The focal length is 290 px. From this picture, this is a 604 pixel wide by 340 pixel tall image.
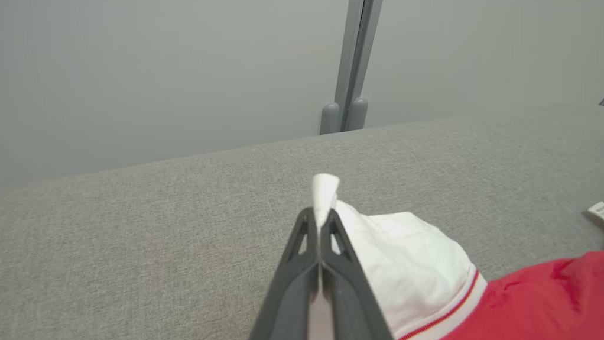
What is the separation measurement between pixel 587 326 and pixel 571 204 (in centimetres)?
13.9

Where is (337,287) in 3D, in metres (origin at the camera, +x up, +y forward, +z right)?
(-0.030, 0.071, 0.009)

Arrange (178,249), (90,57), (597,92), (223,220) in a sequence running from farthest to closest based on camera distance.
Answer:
(597,92), (90,57), (223,220), (178,249)

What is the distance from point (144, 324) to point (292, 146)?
211 mm

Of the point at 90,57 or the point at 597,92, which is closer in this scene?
the point at 90,57

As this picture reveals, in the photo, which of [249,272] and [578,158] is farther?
[578,158]

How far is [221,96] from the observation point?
1.790 ft

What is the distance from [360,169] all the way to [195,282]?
0.176 metres

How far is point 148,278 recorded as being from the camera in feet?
0.645

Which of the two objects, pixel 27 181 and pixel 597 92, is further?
pixel 597 92

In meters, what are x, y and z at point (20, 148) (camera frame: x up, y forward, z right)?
(0.035, 0.502, -0.464)

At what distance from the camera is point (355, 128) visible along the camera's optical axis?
0.684 m

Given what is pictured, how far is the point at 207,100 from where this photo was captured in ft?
1.782

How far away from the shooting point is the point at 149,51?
466mm

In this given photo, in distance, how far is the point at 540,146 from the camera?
33.1 centimetres

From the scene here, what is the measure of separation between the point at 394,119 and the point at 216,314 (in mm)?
647

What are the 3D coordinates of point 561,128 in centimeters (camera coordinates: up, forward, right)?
(6.0, 37.5, 36.4)

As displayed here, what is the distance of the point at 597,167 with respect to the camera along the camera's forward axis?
304 millimetres

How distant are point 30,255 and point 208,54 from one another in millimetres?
376

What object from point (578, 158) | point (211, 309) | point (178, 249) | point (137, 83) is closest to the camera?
point (211, 309)

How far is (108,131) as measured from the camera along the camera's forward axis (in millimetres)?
528

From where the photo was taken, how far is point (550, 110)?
1.399ft
